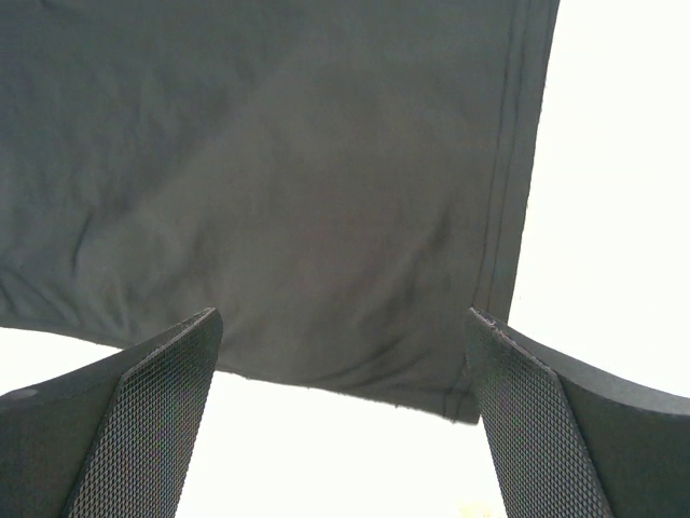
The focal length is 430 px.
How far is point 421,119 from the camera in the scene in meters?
0.227

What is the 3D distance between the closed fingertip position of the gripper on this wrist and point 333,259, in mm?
94

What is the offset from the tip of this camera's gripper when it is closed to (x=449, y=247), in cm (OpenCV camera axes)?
(5.6, -2.8, 7.5)

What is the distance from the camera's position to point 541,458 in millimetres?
90

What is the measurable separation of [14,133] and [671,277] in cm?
41.8

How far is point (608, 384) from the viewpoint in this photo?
82 mm

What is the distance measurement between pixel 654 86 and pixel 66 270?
364 mm

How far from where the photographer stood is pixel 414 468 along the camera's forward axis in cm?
23.1

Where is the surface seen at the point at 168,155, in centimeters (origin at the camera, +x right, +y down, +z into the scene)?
(-11.2, -6.9, 26.8)

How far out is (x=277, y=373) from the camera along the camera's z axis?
0.824ft

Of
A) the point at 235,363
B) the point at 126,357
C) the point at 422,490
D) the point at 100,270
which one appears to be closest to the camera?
the point at 126,357

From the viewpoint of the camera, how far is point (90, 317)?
28.7cm

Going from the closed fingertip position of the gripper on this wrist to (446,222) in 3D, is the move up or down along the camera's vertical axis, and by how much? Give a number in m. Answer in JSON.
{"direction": "up", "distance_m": 0.041}

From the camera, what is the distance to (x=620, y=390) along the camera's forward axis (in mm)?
79

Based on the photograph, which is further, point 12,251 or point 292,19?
point 12,251

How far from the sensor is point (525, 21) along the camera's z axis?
21.2cm

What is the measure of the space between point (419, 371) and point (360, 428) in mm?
48

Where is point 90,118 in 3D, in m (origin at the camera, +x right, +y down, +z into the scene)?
(-0.173, -0.099, 0.284)

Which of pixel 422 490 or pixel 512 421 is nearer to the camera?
pixel 512 421

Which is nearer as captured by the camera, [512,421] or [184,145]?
[512,421]

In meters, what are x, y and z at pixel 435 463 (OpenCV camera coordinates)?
(0.048, 0.108, 0.228)

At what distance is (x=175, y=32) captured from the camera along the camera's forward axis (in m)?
0.266

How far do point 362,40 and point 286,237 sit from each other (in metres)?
0.118

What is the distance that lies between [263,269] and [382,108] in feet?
0.373

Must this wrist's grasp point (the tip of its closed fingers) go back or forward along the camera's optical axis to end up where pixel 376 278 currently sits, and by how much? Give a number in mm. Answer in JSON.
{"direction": "forward", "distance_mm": 85}

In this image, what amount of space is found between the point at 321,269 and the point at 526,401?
15.8 cm

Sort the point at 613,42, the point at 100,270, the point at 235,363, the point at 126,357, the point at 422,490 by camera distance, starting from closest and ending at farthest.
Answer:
the point at 126,357
the point at 613,42
the point at 422,490
the point at 235,363
the point at 100,270
